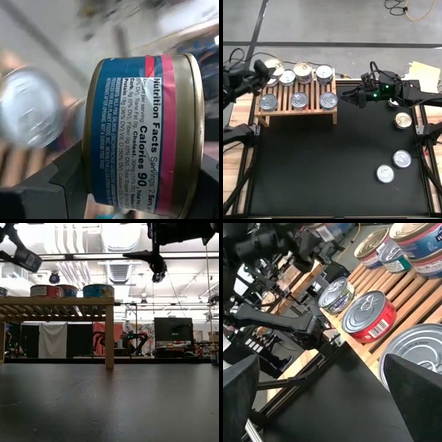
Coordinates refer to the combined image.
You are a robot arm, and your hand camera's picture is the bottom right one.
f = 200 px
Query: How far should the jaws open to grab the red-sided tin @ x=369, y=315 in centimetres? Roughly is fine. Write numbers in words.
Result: Eight centimetres
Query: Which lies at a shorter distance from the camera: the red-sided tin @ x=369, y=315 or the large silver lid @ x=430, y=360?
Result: The large silver lid
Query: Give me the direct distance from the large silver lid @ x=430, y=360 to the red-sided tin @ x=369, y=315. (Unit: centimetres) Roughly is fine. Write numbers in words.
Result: Thirteen centimetres
